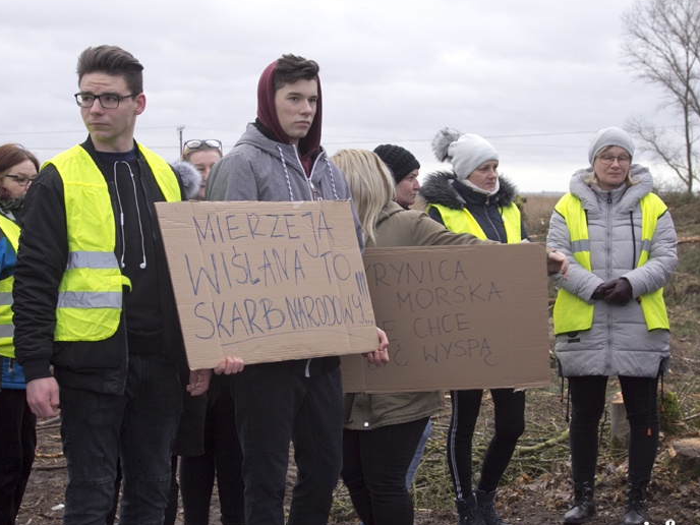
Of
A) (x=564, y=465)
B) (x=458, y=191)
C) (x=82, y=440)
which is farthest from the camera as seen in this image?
(x=564, y=465)

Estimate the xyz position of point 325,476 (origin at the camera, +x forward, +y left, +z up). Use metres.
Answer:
(3.79, 0.10, -0.90)

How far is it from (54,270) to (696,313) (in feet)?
44.6

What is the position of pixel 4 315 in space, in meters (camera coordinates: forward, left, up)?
(4.46, 1.70, -0.26)

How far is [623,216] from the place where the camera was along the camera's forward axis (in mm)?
5327

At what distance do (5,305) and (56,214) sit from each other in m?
1.41

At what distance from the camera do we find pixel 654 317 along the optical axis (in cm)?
516

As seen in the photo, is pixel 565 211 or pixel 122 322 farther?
pixel 565 211

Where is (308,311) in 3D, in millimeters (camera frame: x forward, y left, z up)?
(3605, 164, -196)

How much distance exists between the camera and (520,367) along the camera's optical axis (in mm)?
4076

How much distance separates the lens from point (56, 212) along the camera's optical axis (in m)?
3.28

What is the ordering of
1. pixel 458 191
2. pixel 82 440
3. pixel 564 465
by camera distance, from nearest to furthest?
pixel 82 440 → pixel 458 191 → pixel 564 465

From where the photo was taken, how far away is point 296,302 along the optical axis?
3.59 meters

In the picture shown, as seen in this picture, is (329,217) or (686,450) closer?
(329,217)

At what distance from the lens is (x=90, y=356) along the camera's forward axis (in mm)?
3246

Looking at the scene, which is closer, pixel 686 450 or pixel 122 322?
pixel 122 322

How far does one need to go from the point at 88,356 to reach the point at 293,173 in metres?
1.17

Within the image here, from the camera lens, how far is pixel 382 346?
378 cm

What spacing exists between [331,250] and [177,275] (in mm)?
674

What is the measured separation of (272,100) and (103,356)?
1277 mm

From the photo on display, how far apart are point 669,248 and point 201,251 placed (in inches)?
120

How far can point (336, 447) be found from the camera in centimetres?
379

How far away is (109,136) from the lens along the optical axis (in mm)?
3463
